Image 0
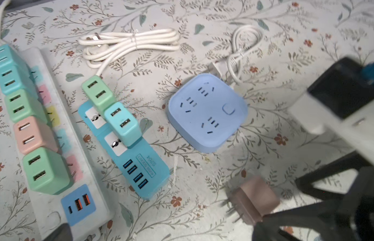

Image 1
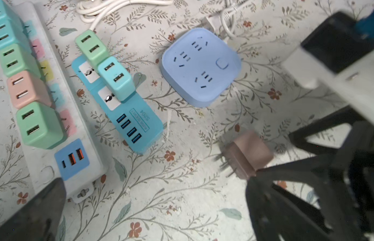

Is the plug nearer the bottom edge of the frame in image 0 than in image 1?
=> yes
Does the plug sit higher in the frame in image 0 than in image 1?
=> no
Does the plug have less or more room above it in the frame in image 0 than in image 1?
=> more
